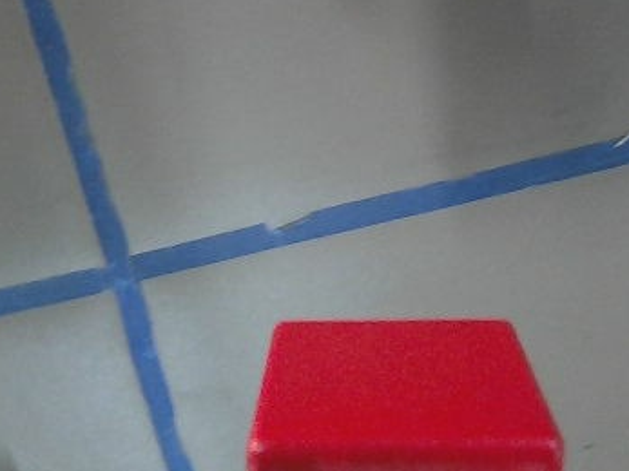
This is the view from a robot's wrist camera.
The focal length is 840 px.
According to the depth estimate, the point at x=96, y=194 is 29.7 cm from the camera.
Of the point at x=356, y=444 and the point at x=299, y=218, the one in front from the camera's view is the point at x=356, y=444.
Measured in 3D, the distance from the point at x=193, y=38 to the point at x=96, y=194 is 6.4 cm.
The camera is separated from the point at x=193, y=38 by 28.1 cm.
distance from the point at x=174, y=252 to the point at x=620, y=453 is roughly 18.4 cm
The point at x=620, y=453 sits 31.9 cm from the camera.
